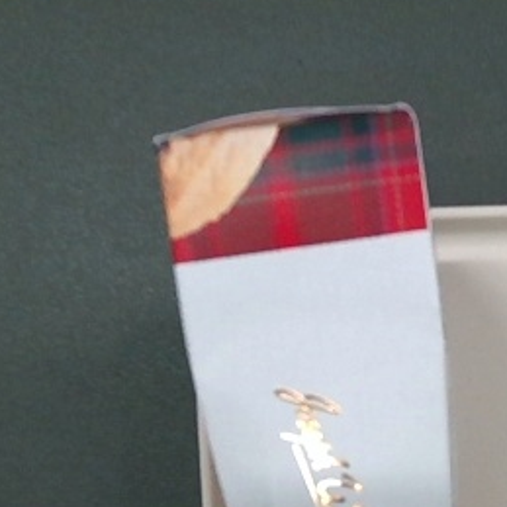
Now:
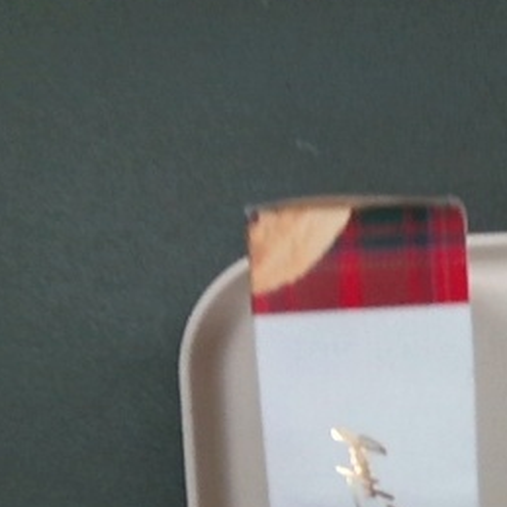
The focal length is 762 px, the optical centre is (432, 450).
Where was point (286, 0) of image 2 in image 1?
out of view
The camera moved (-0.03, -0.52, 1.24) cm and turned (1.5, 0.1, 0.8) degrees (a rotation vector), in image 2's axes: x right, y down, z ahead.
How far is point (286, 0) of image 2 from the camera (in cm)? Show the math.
Match in image 1: out of view, so can't triangulate
Depth by eye ≈ 20.5 cm
